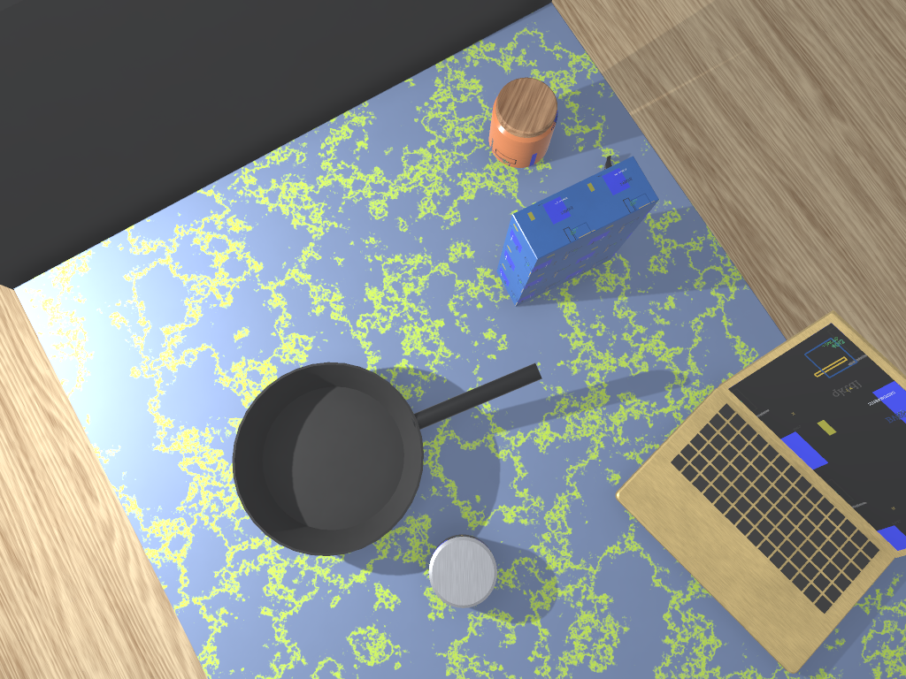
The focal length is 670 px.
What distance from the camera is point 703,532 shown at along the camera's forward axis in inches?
34.06

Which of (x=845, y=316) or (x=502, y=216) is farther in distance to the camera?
(x=845, y=316)

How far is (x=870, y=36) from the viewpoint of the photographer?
169.8cm

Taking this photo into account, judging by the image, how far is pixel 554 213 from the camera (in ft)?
2.37

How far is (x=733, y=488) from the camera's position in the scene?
875 millimetres

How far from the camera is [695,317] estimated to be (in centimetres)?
92.9

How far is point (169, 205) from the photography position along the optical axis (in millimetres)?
970

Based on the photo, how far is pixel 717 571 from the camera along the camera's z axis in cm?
85.7

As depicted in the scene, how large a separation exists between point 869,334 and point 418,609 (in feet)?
4.19

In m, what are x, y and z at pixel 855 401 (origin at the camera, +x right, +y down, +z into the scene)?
(0.472, 0.073, 0.789)

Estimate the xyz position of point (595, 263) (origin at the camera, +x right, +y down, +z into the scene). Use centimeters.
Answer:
(19.3, -10.3, 90.9)

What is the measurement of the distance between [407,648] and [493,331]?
1.384 feet

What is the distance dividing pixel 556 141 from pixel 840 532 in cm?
65.0

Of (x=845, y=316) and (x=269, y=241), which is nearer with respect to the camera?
(x=269, y=241)

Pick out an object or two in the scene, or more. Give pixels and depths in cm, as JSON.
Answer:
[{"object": "laptop", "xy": [786, 487], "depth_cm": 87.6}, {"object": "pan", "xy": [339, 454], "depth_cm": 88.5}]

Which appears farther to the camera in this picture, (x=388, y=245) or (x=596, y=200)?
(x=388, y=245)

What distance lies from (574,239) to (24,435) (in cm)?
136.4

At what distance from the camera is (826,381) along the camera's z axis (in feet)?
2.62
